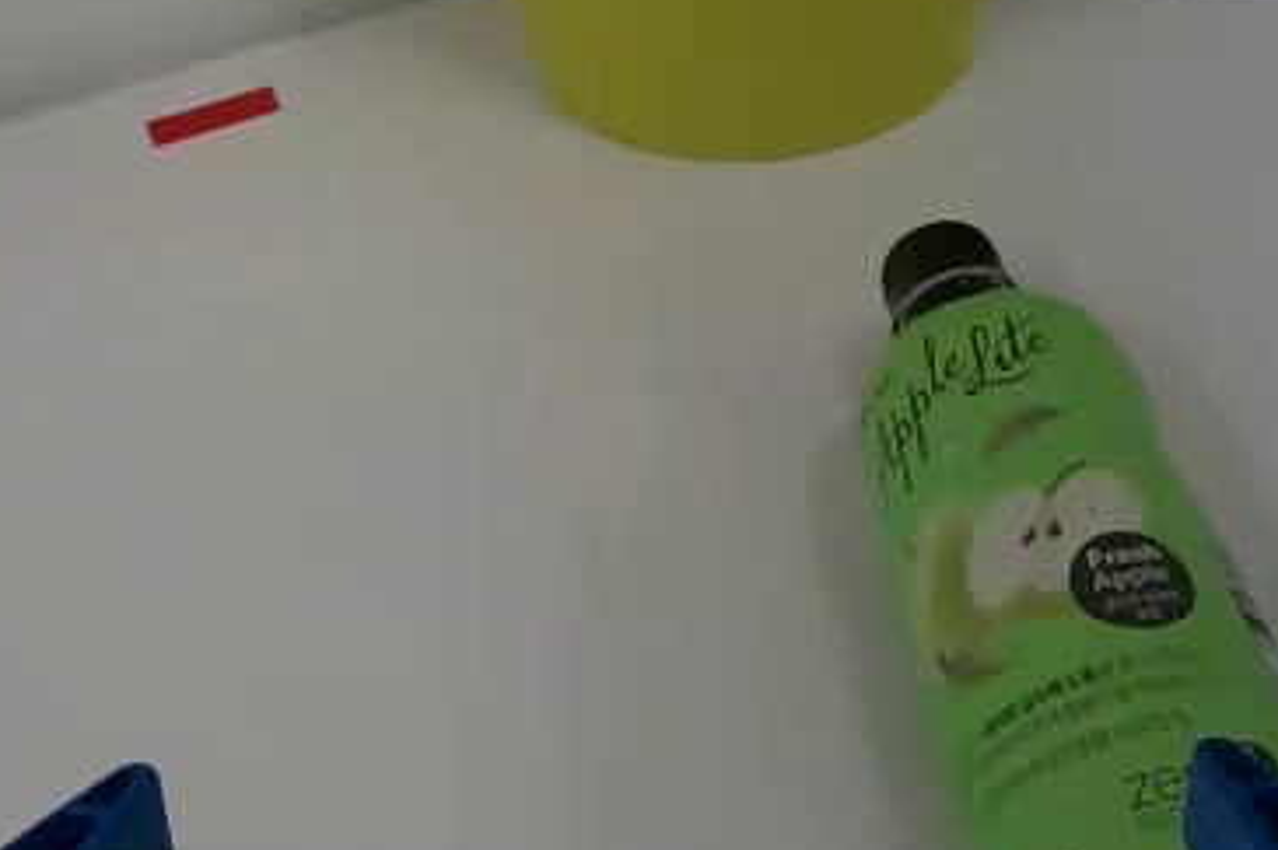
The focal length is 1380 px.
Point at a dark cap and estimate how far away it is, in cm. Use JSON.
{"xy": [929, 267], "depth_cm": 33.4}
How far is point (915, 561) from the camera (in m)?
0.276
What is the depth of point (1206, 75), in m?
0.459
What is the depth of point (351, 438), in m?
0.372
